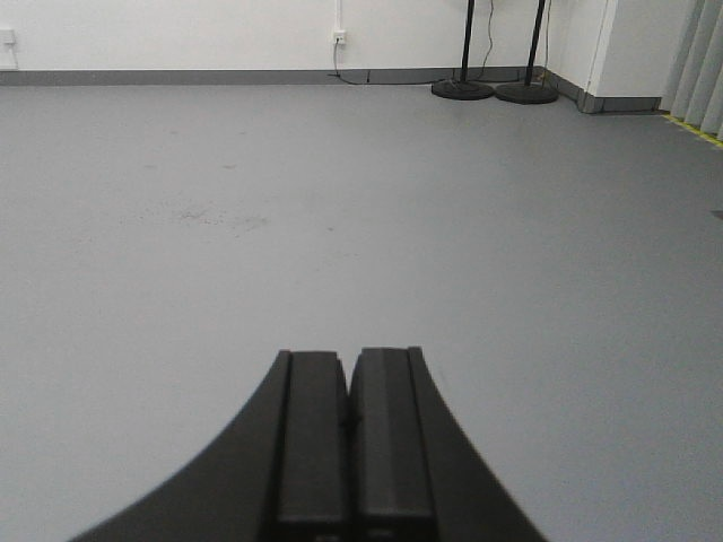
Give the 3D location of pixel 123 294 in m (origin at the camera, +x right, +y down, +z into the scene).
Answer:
(-0.653, 0.140, 1.630)

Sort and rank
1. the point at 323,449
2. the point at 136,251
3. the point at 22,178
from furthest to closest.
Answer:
1. the point at 22,178
2. the point at 136,251
3. the point at 323,449

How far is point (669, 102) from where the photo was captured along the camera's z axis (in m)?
3.057

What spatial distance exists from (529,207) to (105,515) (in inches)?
67.38

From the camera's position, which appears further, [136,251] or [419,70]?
[419,70]

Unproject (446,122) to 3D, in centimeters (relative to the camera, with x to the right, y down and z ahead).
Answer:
(52.8, -66.6, 300.3)

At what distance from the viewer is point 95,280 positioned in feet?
5.552

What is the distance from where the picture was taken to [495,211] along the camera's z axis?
209.2cm

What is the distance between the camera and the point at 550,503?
105.8 centimetres

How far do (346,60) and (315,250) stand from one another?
2125mm

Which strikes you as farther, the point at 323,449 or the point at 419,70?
the point at 419,70

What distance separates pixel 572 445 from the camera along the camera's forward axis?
3.845 ft

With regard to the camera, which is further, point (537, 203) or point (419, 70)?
point (419, 70)

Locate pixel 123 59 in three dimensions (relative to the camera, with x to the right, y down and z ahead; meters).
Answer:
(-1.394, -1.162, 3.487)

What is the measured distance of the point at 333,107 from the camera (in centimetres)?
320.9

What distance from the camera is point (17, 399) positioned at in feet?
4.184

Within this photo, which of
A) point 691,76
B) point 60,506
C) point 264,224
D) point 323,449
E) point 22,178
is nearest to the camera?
point 323,449

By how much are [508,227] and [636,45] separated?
1.657m

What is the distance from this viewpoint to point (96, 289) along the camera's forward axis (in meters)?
1.651

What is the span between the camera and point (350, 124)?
2.953m

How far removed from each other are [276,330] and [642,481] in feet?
2.942

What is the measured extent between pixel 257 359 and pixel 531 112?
239.2 cm

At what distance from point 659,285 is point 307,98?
228.6cm
